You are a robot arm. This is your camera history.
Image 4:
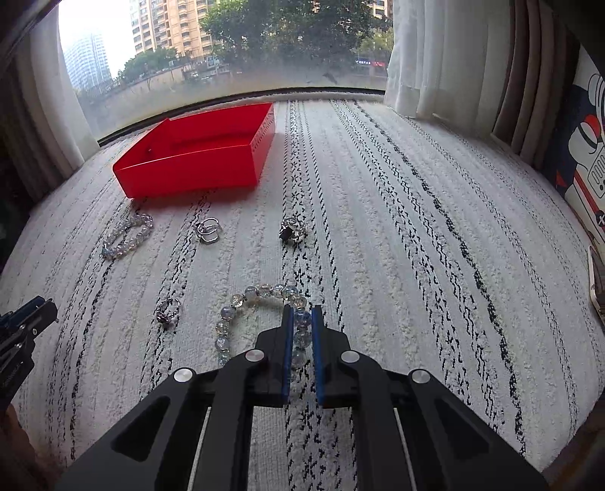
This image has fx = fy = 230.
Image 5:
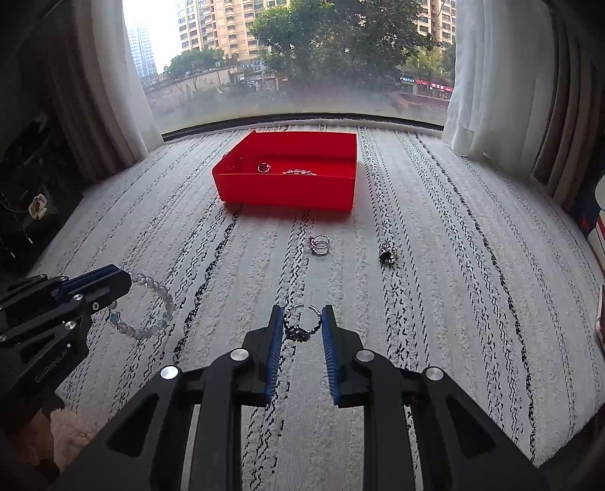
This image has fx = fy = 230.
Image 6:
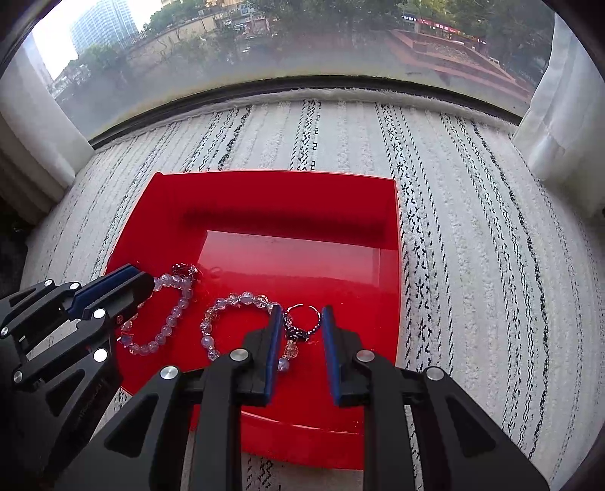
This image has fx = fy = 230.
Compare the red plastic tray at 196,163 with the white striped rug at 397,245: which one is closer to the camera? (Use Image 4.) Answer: The white striped rug, it seems.
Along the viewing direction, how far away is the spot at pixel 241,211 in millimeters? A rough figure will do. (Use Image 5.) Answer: Approximately 327mm.
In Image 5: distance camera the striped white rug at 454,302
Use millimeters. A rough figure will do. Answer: 203mm or so.
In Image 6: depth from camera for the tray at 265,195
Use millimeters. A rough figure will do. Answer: 183mm or so.
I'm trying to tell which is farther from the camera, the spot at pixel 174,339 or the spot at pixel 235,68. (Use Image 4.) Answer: The spot at pixel 235,68, it's more distant.
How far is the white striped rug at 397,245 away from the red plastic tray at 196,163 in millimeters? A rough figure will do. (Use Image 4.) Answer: About 220mm, straight-line.
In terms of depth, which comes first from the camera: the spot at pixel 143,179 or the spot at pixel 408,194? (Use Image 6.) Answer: Looks like the spot at pixel 408,194.
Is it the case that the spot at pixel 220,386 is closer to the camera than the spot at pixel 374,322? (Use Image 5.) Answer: yep
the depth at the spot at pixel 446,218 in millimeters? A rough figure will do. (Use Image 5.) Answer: 294mm or so.
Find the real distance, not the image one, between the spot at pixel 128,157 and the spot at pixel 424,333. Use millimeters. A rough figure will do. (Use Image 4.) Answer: 399mm
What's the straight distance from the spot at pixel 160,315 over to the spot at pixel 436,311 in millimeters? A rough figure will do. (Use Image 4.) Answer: The distance is about 205mm.
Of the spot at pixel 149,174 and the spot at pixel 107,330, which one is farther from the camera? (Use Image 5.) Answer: The spot at pixel 149,174 lies farther out.
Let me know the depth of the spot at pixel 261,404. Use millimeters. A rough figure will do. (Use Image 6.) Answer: 66mm, roughly.
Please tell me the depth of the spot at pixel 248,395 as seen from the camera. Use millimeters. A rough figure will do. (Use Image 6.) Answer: About 65mm from the camera.
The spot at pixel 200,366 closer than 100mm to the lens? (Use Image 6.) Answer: nope
